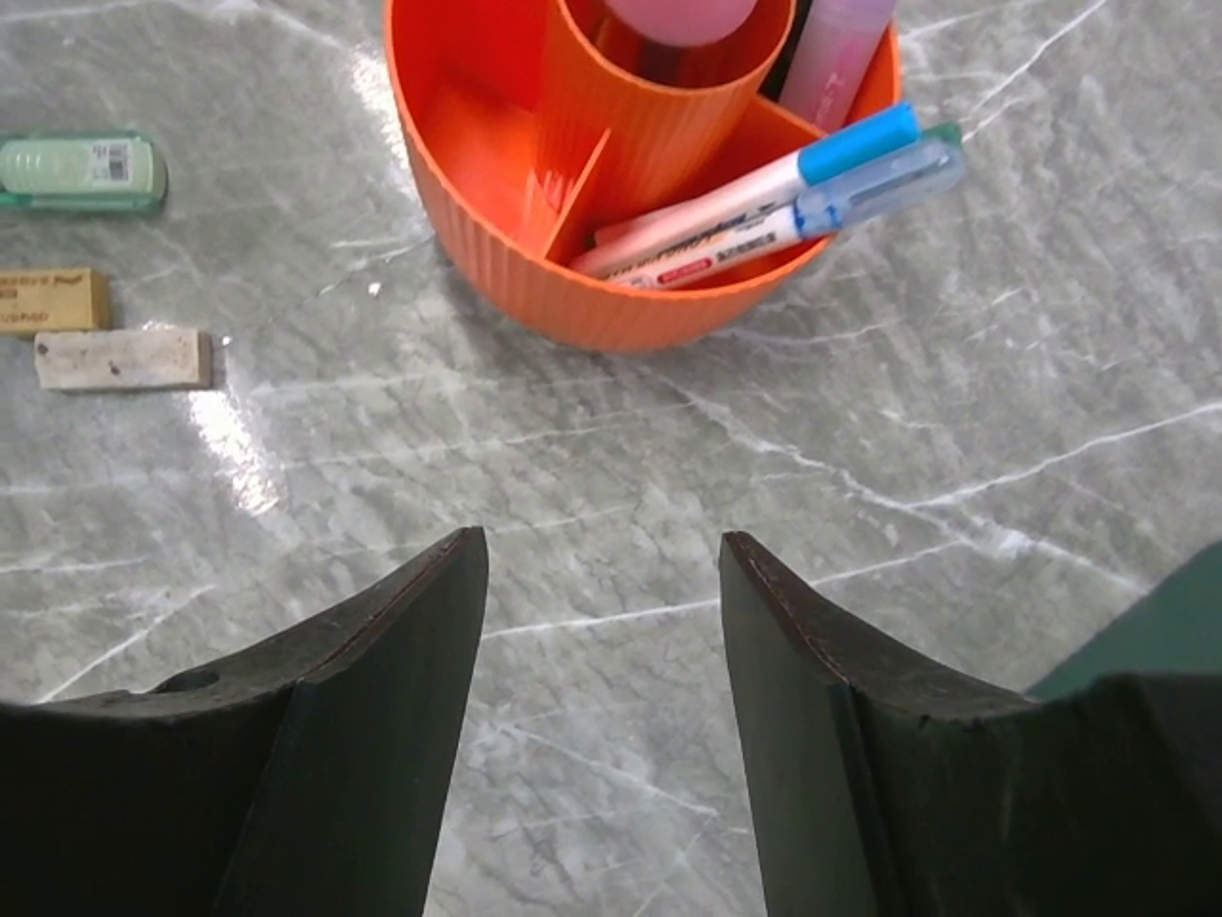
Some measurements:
* **the pale speckled rectangular eraser at 159,358 aperture needed:** 20 mm
* **sensor-to-small yellow eraser at 41,300 distance:** 260 mm
